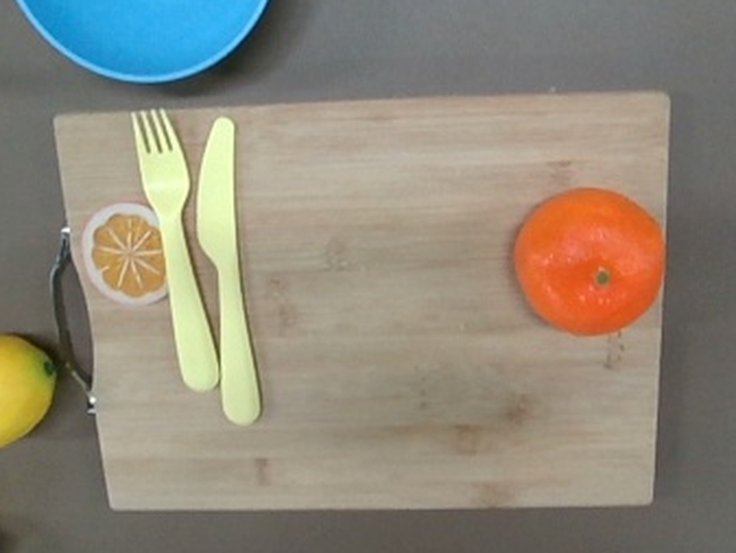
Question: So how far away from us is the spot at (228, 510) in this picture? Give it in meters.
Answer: Close to 0.524m.

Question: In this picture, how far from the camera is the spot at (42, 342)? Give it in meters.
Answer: I'd estimate 0.507m.

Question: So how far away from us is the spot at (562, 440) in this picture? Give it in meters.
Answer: Somewhere near 0.483m.

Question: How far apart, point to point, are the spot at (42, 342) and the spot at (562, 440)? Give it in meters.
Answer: Best guess: 0.311m.

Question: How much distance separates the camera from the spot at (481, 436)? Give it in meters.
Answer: I'd estimate 0.486m.

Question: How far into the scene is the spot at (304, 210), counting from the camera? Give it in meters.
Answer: Roughly 0.462m.

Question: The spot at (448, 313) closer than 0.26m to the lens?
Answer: no

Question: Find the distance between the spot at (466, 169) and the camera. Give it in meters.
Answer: About 0.451m from the camera.

